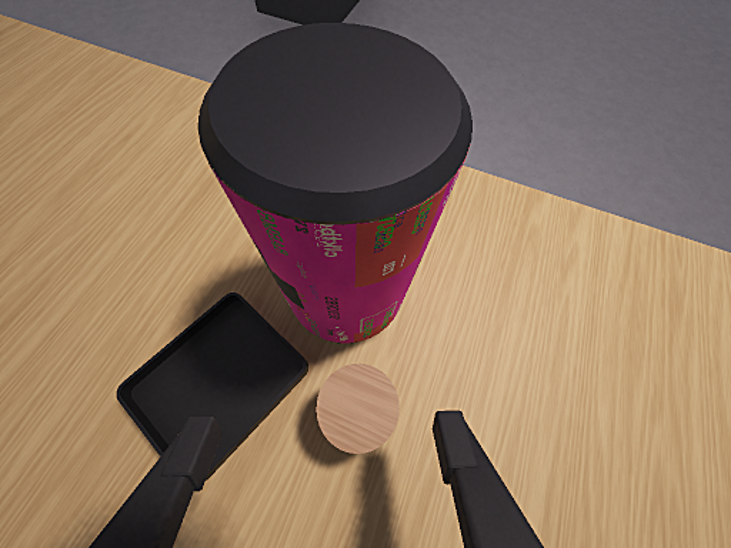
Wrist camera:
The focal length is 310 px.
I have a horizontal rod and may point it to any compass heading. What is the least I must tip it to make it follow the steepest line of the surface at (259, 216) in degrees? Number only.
90
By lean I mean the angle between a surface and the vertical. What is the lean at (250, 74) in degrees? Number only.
90
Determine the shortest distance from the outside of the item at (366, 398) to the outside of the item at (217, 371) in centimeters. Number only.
1.4
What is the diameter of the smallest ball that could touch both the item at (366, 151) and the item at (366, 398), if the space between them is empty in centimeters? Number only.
1.5
